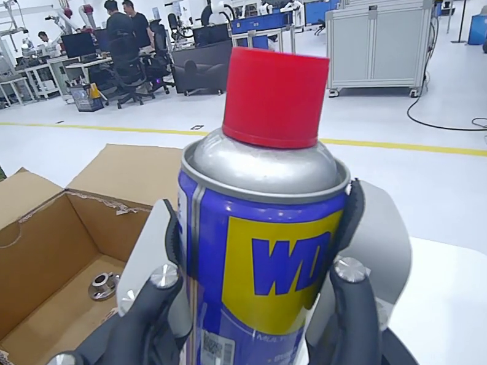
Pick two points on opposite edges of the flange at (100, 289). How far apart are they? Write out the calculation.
True span ~ 4.8 cm
Edges: (97, 300), (107, 273)
Span in pixels = sqrt((107 - 97)**2 + (300 - 273)**2) = 29 px
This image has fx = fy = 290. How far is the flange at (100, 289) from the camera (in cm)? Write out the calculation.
Depth = focal length * true span / span in pixels = 290 * 4.8 / 29 = 48.0 cm
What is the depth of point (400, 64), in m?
2.795
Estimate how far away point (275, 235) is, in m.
0.087
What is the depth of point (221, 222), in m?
0.089
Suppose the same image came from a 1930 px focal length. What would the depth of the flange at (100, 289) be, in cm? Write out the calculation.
Depth = focal length * true span / span in pixels = 1930 * 4.8 / 29 = 319.4 cm
